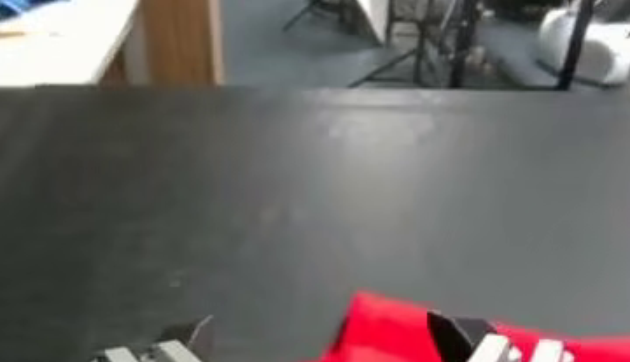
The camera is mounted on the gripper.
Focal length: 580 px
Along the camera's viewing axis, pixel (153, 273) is 341 mm out.
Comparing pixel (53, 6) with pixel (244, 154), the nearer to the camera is pixel (244, 154).
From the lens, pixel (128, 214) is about 390 mm away.
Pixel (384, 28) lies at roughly 3189 mm from the camera.
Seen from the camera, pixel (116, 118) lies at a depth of 514 mm.
